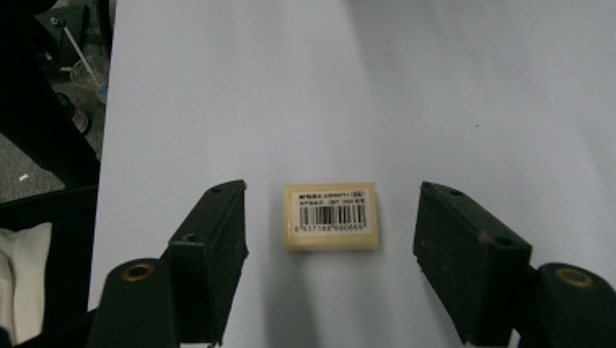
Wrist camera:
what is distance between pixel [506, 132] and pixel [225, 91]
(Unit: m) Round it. ~0.12 m
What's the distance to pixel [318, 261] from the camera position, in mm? ~130 mm
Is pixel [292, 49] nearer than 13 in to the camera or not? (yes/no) yes
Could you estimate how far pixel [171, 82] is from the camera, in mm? ~168 mm
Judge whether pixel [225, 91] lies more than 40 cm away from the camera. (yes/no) no
